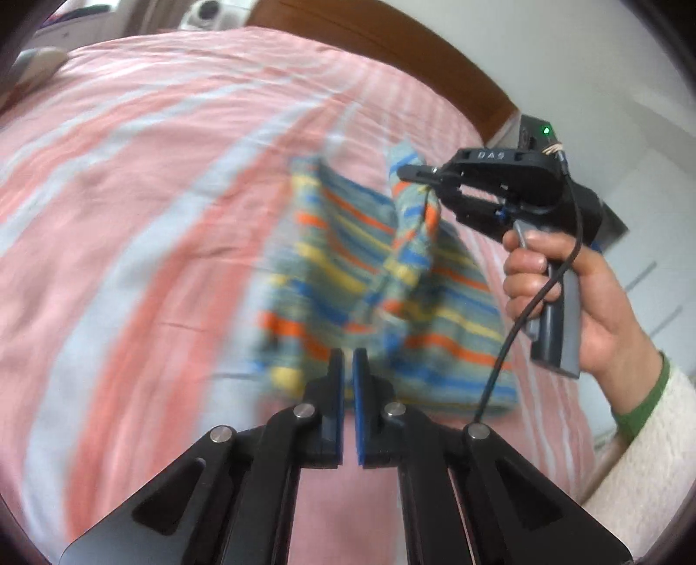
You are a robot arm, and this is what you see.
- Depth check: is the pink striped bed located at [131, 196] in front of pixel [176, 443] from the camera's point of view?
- No
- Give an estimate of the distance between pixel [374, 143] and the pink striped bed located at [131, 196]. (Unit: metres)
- Around 0.455 metres
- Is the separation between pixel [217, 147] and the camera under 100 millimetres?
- No
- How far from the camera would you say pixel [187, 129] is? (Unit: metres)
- Around 0.193 metres
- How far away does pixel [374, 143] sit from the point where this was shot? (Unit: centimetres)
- Around 47.2 centimetres
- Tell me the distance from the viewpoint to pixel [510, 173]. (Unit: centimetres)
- Around 15.2 centimetres
